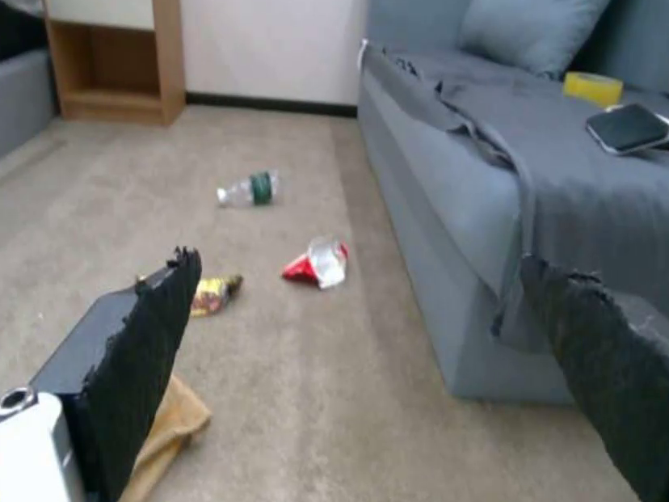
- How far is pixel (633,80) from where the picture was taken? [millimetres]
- 1095 mm.
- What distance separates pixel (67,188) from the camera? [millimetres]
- 1099 mm.
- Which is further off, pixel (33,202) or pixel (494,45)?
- Pixel (494,45).
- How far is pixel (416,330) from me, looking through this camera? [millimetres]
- 766 mm.
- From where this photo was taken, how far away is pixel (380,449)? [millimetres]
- 558 mm.
